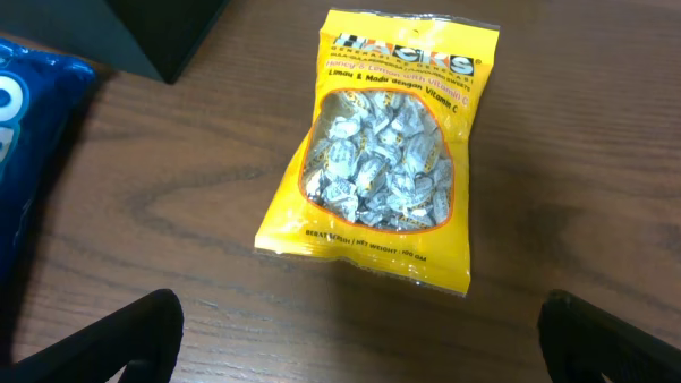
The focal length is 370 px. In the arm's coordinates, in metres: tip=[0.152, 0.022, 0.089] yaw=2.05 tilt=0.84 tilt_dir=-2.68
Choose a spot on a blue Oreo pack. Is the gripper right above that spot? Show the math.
Blue Oreo pack: at (47, 78)
Going straight down, the gripper lands at: (355, 331)
Offset right in the image ≈ -0.175 m
Offset up in the image ≈ 0.129 m
Image right, in the arm's axes = (cos(yaw), sin(yaw)) = (cos(2.05), sin(2.05)) = (-0.461, 0.887)
Image up, in the arm's axes = (-sin(yaw), cos(yaw)) = (-0.887, -0.461)
Move = offset right * image right + offset up * image up = -0.175 * (-0.461, 0.887) + 0.129 * (-0.887, -0.461) = (-0.034, -0.215) m
Target = tip + move = (0.152, 0.022) + (-0.034, -0.215) = (0.118, -0.193) m
Distance to move = sqrt((-0.034)^2 + (-0.215)^2) = 0.218 m
Lined up (within 0.02 m)? 0.218 >= 0.02, so no
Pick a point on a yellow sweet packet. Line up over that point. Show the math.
Yellow sweet packet: at (368, 207)
Going straight down, the gripper lands at: (355, 331)
Offset right in the image ≈ 0.006 m
Offset up in the image ≈ 0.057 m
Image right, in the arm's axes = (cos(yaw), sin(yaw)) = (cos(2.05), sin(2.05)) = (-0.461, 0.887)
Image up, in the arm's axes = (-sin(yaw), cos(yaw)) = (-0.887, -0.461)
Move = offset right * image right + offset up * image up = 0.006 * (-0.461, 0.887) + 0.057 * (-0.887, -0.461) = (-0.053, -0.021) m
Target = tip + move = (0.152, 0.022) + (-0.053, -0.021) = (0.099, 0.001) m
Distance to move = sqrt((-0.053)^2 + (-0.021)^2) = 0.057 m
Lined up already (within 0.02 m)? 0.057 >= 0.02, so no
